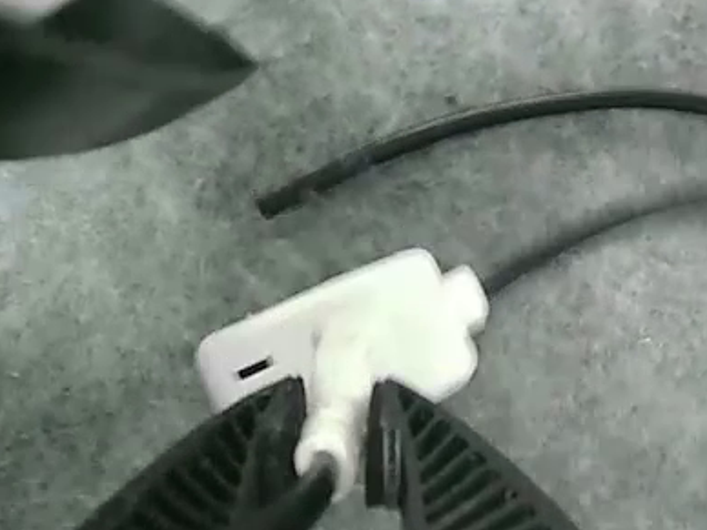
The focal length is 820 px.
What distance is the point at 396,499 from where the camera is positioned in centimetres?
11.2

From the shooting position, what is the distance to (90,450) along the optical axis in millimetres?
168

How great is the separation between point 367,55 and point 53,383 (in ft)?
0.31

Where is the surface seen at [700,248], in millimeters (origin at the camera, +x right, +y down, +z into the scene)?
(77, -4, 178)

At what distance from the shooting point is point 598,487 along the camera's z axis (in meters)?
0.17

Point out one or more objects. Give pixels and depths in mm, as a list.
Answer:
- outlet socket (359, 328): 152 mm
- white plug (339, 379): 135 mm
- grey carpet (667, 438): 174 mm

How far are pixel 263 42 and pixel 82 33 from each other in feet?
0.32

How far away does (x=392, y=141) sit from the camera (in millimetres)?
175

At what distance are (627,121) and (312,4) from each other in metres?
0.07

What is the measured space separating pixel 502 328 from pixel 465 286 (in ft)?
0.07

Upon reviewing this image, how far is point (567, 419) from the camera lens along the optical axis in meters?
0.17

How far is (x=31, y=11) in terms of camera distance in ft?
0.25

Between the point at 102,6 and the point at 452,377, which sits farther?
the point at 452,377

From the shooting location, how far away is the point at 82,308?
0.17 meters

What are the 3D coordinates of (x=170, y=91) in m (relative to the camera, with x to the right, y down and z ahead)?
(-0.022, -0.021, 0.100)

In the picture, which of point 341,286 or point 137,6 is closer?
point 137,6

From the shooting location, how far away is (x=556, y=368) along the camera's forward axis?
0.17m

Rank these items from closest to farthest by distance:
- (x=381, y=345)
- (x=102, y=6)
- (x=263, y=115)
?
1. (x=102, y=6)
2. (x=381, y=345)
3. (x=263, y=115)
